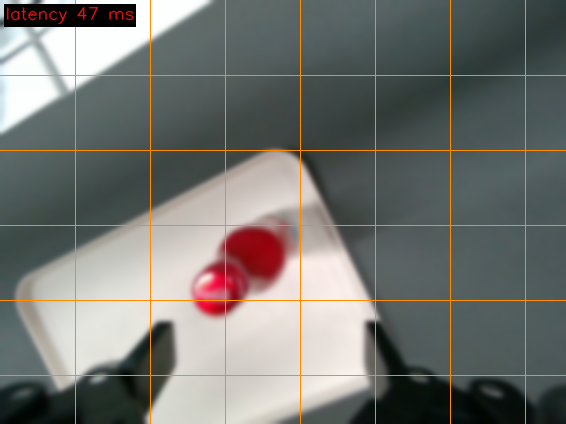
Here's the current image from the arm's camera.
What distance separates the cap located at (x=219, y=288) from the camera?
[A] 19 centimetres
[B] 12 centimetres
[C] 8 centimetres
A
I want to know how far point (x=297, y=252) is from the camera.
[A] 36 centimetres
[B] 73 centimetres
A
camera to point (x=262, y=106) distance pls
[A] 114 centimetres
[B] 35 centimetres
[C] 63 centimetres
B
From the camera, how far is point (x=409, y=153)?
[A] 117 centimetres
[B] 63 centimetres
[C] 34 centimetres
C
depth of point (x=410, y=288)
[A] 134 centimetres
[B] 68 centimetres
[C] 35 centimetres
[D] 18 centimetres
C
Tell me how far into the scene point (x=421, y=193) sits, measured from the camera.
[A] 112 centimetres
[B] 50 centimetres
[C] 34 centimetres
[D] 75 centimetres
C
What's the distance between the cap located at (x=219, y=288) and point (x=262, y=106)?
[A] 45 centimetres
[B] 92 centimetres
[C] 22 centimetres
C
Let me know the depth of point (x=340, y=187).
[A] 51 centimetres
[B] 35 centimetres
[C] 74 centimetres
B
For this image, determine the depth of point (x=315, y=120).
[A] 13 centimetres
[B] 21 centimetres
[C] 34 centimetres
C
